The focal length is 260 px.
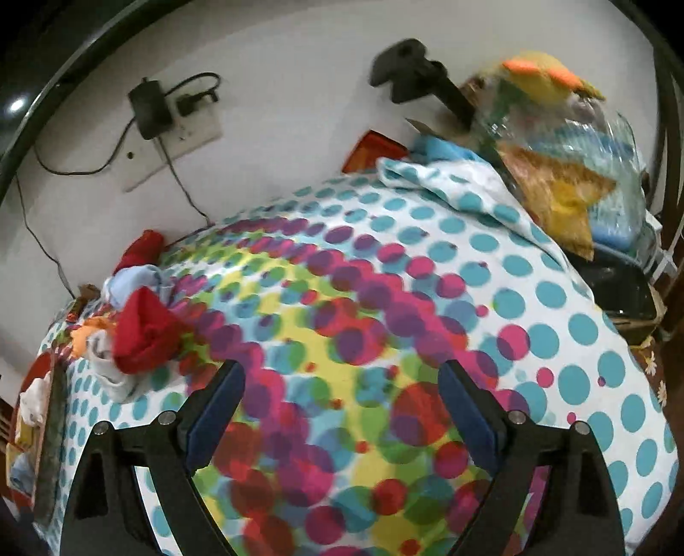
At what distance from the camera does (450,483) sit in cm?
8.9

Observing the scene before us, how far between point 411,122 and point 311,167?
0.15 m

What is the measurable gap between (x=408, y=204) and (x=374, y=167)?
0.378 ft

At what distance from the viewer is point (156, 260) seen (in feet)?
1.01

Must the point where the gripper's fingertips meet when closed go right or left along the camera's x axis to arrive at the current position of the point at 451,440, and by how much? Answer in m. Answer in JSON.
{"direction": "right", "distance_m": 0.052}

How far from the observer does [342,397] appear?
13.4 cm

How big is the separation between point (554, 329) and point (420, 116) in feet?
1.04

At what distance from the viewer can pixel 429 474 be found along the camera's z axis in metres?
0.10

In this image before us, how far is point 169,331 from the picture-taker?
0.512 feet

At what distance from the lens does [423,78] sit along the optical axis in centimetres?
20.7

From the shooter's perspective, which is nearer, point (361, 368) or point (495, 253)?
point (361, 368)

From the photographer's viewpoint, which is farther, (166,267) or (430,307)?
(166,267)

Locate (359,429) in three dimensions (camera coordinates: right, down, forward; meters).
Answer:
(0.010, 0.070, 0.120)

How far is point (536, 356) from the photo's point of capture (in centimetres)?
11.5

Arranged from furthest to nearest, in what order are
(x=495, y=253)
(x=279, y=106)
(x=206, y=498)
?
(x=279, y=106)
(x=495, y=253)
(x=206, y=498)

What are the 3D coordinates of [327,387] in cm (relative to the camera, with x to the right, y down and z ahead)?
(-0.8, 5.4, 14.1)

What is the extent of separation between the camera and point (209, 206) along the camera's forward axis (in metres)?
0.32

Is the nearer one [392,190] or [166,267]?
[392,190]

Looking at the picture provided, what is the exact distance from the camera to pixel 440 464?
0.317 feet

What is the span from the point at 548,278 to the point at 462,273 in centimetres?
6.8

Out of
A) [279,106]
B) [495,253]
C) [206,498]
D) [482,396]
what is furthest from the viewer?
[279,106]

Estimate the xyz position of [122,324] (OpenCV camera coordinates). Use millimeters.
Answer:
(-155, 24, 139)

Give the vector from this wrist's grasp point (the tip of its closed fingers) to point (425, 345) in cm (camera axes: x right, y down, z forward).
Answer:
(4.7, -0.5, 1.4)

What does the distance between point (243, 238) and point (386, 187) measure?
0.17m

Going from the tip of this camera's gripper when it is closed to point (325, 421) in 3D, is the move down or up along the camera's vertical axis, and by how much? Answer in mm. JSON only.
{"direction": "down", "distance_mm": 32}

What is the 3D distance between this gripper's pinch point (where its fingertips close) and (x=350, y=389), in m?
0.02

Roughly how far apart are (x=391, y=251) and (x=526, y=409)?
149 mm
